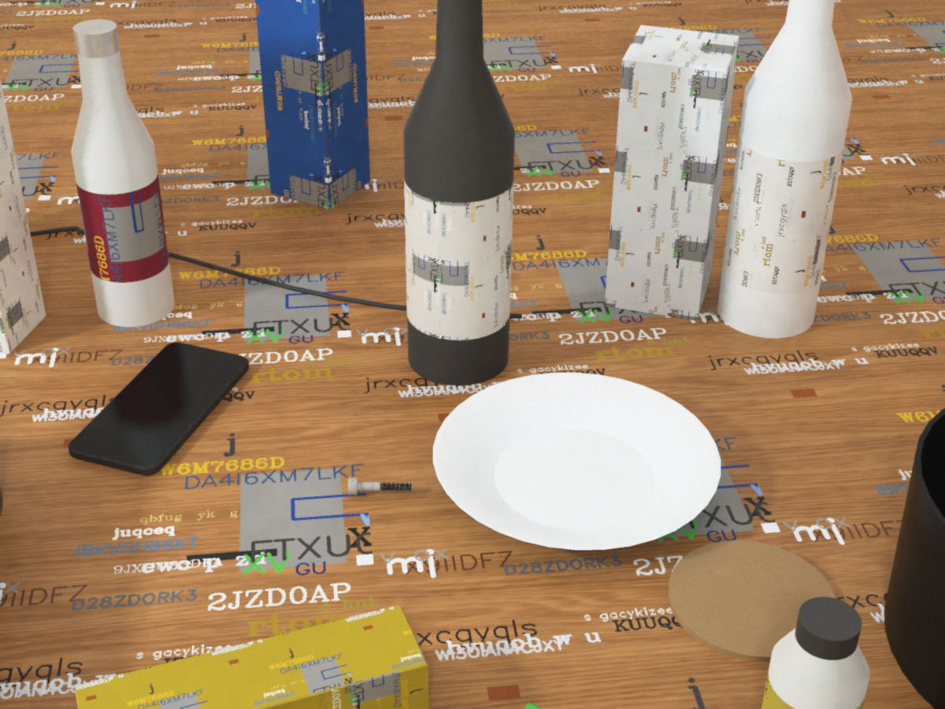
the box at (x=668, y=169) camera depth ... 1.021 m
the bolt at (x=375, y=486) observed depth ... 0.898 m
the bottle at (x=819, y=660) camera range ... 0.662 m
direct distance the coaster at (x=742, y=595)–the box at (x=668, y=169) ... 0.346 m
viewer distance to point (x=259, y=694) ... 0.706 m
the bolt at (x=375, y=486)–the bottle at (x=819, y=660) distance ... 0.335 m
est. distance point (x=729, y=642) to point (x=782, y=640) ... 0.104 m
